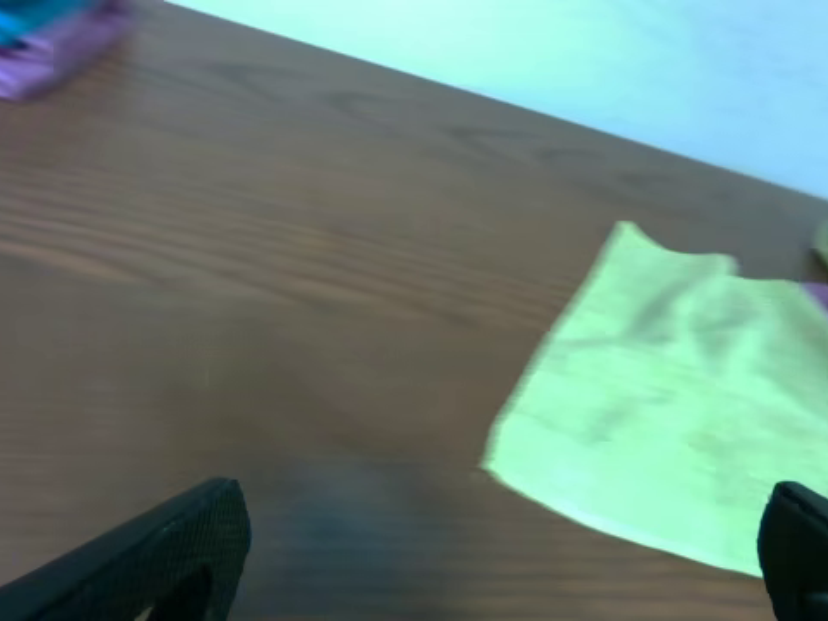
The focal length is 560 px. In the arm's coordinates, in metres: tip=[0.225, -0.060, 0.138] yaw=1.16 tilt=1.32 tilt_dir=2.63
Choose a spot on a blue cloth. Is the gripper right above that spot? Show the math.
Blue cloth: at (9, 26)
Going straight down, the gripper lands: below the image
Offset right in the image ≈ -0.259 m
Offset up in the image ≈ 0.293 m
Image right, in the arm's axes = (cos(yaw), sin(yaw)) = (cos(1.16), sin(1.16)) = (0.399, 0.917)
Image up, in the arm's axes = (-sin(yaw), cos(yaw)) = (-0.917, 0.399)
Move = offset right × image right + offset up × image up = -0.259 × (0.399, 0.917) + 0.293 × (-0.917, 0.399) = (-0.372, -0.121) m
New position = tip + move = (0.225, -0.060) + (-0.372, -0.121) = (-0.147, -0.181) m
Length of the move = √((-0.372)² + (-0.121)²) = 0.391 m
Lined up (within 0.02 m)? 0.391 ≥ 0.02, so no
